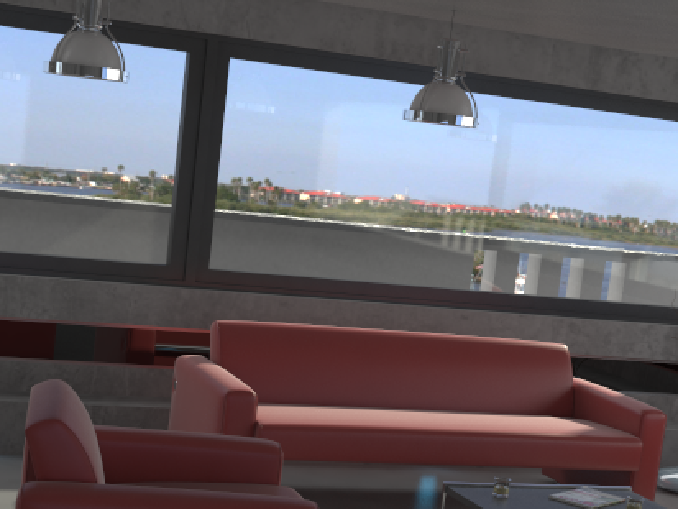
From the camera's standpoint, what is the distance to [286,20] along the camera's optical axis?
8.77 meters

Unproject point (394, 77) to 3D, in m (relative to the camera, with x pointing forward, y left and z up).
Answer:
(9.14, -0.35, 1.08)

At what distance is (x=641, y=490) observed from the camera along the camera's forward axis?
8.08m

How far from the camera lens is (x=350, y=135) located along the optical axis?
9142 mm

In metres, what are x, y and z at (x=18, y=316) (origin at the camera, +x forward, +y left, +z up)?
(8.41, 1.83, -0.36)

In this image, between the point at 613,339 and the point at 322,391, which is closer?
the point at 322,391

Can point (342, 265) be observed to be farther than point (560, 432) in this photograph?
Yes

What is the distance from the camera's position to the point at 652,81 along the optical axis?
9662 mm

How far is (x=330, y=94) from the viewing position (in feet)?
29.8

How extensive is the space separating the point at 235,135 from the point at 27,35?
133cm

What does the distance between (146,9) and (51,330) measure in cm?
192

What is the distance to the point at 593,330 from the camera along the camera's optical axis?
9728 millimetres

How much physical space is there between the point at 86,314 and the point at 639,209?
383 cm

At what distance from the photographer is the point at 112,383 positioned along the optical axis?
8.64m

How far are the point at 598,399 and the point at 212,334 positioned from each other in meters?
2.29

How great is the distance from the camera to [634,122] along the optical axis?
982 cm

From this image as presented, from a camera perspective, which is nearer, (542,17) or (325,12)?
(542,17)

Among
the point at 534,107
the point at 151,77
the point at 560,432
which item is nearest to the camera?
the point at 560,432

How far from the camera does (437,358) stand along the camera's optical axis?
332 inches

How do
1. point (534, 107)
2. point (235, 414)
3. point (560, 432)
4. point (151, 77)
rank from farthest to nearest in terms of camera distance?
point (534, 107) → point (151, 77) → point (560, 432) → point (235, 414)

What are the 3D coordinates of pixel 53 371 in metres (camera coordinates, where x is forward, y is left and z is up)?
(8.51, 1.66, -0.69)

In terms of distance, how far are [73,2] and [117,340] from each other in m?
1.93

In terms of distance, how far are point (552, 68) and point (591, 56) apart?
29 cm
